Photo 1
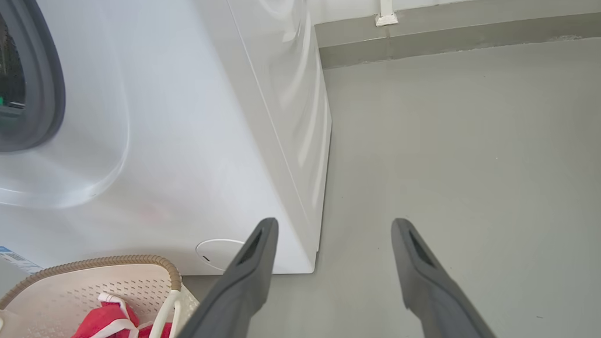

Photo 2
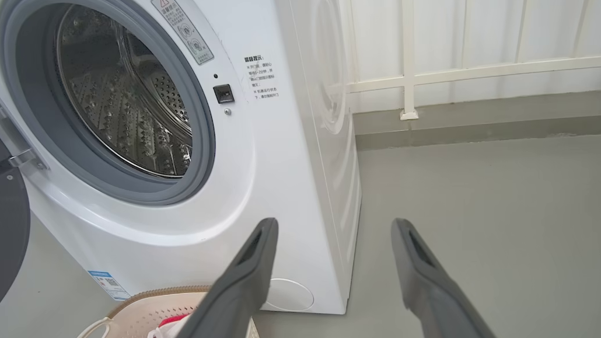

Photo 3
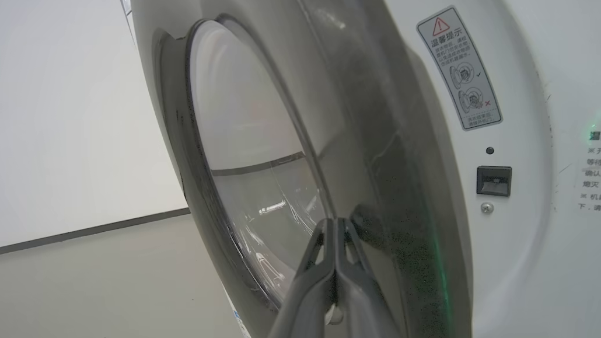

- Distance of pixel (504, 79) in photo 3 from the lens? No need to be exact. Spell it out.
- sixteen centimetres
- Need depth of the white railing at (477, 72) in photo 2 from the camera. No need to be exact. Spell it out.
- one hundred four centimetres
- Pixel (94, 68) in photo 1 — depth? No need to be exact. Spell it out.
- twenty-five centimetres
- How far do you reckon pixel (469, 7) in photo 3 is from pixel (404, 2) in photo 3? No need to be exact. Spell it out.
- four centimetres
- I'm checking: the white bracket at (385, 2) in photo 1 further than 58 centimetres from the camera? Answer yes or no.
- yes
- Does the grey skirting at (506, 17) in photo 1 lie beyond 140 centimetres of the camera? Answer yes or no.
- no
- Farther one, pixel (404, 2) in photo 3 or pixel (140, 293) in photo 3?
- pixel (140, 293) in photo 3
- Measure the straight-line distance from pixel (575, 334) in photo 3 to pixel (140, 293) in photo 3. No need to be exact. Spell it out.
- one hundred fourteen centimetres
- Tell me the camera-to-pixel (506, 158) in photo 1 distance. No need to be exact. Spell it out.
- fifty-two centimetres
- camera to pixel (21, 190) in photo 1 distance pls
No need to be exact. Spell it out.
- thirty-nine centimetres
